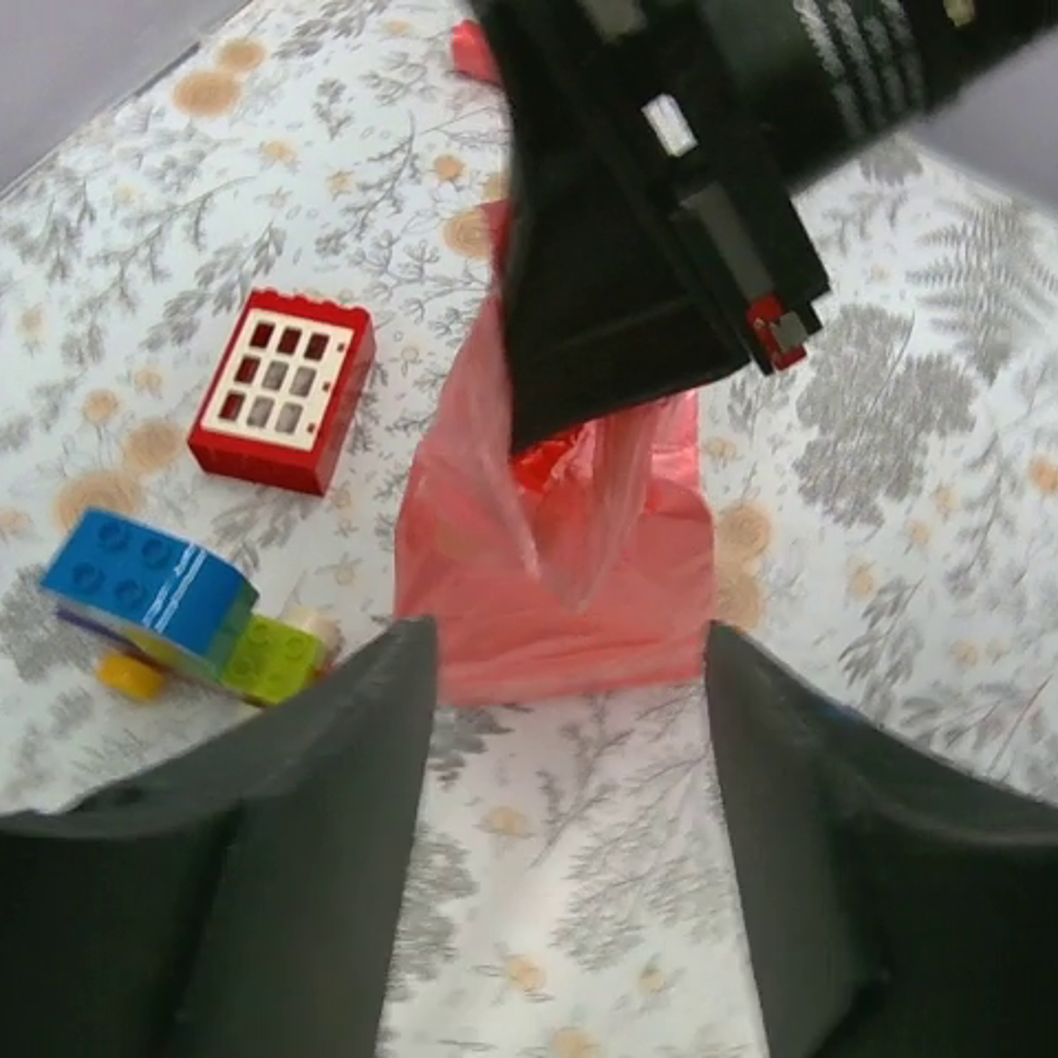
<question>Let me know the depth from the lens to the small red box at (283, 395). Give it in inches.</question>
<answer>Somewhere near 16.7 inches.</answer>
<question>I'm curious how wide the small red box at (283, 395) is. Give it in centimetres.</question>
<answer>Around 6.7 centimetres across.</answer>
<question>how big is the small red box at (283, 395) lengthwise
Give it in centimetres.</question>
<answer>It comes to about 10.0 centimetres.</answer>
